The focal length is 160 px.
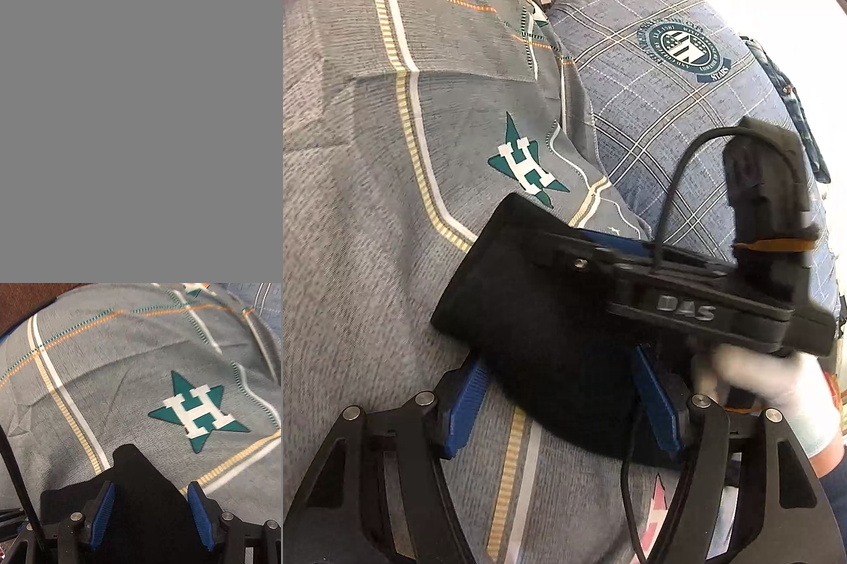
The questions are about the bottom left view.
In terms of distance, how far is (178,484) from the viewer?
129mm

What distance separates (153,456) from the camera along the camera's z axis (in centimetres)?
15.1

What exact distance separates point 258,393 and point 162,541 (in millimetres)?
207

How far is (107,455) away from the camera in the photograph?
163 millimetres

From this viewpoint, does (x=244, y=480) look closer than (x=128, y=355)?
Yes

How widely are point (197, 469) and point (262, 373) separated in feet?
0.616

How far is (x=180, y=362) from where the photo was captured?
0.577 feet

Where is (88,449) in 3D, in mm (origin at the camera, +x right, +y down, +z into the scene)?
(-55, 26, 163)

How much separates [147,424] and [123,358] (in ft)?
0.258

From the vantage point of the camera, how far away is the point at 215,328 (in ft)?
0.580

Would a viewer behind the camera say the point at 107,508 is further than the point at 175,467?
No

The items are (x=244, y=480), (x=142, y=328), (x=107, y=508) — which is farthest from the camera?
(x=142, y=328)

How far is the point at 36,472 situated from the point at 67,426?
58 millimetres

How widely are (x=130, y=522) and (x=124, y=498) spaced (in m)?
0.018

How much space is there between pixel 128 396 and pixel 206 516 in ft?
0.452

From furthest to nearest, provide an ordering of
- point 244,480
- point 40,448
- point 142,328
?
point 142,328 → point 40,448 → point 244,480

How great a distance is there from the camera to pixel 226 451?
0.451 feet

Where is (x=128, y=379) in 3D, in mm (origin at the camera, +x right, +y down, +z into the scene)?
(-13, -49, 171)

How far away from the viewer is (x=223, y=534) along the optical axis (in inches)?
2.19

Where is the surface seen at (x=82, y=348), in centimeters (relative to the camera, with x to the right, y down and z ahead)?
(-6.6, -8.8, 16.2)

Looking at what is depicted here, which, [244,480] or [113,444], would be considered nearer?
[244,480]

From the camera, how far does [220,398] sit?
0.580 ft

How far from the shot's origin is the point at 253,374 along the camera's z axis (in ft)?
0.583
